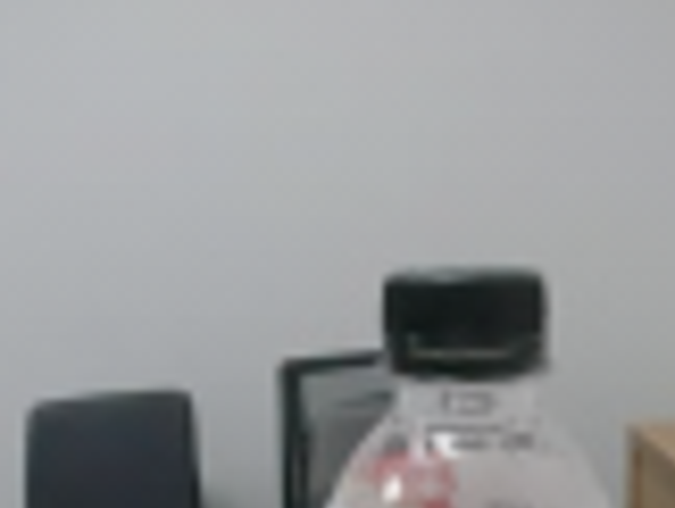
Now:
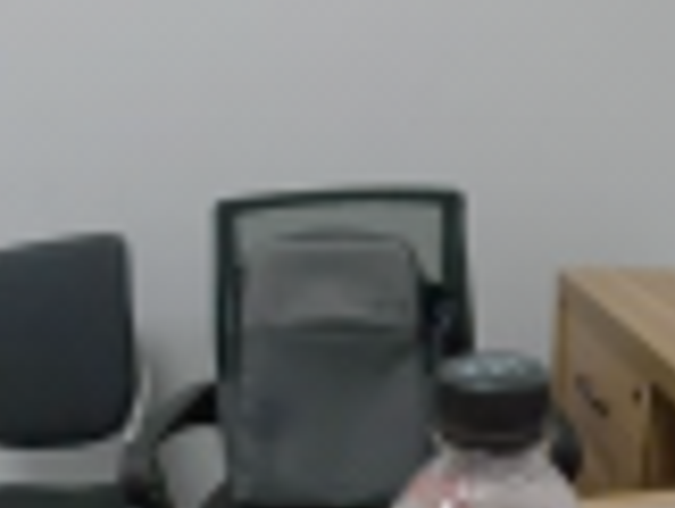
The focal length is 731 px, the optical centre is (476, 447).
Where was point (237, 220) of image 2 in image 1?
[303, 382]
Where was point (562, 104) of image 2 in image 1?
[624, 251]
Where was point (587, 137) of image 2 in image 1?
[651, 284]
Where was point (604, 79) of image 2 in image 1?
[664, 222]
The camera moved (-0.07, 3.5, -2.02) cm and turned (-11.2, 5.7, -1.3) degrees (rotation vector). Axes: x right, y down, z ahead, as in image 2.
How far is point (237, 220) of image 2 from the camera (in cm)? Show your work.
Same point in image 1: (303, 382)
Lens distortion: too large to triangulate
Depth by eye ≈ 111.4 cm
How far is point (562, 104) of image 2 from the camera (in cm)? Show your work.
Same point in image 1: (624, 251)
Lens distortion: too large to triangulate
Depth by eye ≈ 145.2 cm
